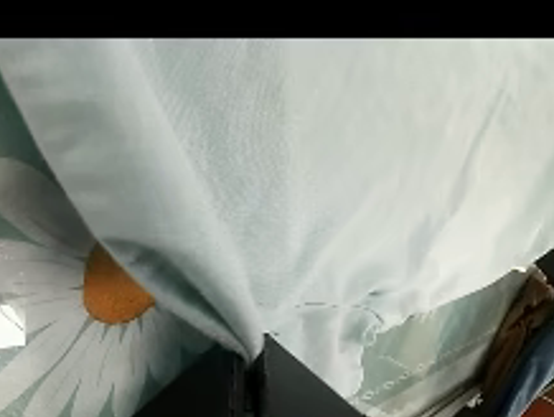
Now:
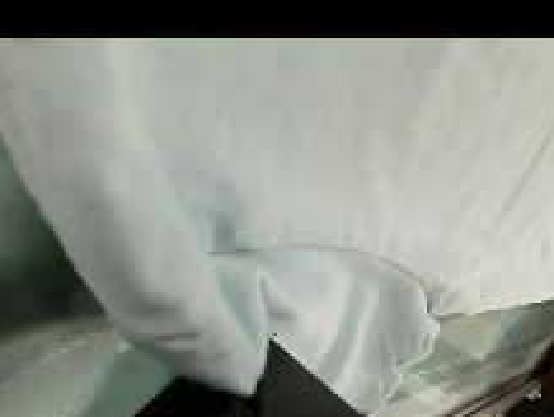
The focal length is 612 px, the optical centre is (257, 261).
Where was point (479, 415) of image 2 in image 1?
out of view
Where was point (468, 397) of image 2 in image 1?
[408, 415]
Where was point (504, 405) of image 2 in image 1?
[444, 416]
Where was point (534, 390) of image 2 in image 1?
[475, 396]
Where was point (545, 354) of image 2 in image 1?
[479, 362]
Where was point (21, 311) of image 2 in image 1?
out of view
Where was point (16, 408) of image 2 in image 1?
out of view
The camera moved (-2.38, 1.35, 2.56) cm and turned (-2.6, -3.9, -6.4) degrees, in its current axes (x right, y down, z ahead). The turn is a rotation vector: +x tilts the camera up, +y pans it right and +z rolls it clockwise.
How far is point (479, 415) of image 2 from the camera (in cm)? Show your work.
In image 1: out of view, so can't triangulate
Depth by eye ~ 55.5 cm
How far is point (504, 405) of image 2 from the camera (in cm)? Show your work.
In image 1: (444, 416)
Lens distortion: small
With the camera's turn undone = (444, 416) rotated by (2.6, 3.9, 6.4) degrees = (471, 412)
Disparity in x = 471 - 504 = -33 px
Pixels from centre = 471 - 257 = 214 px
Depth = (focal length * move right - pixels from centre * move ahead) / disparity = (612 * (-2.38) - 214 * 2.56) / (-33) = (-1456.56 - 547.84) / (-33) = -2004.4 / (-33) = 60.7 cm
